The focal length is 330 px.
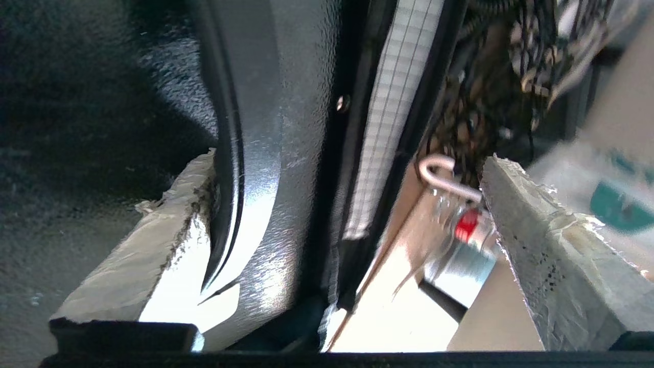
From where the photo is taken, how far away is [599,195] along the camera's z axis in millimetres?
404

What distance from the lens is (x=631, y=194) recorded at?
0.39m

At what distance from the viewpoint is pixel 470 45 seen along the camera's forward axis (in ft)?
1.35
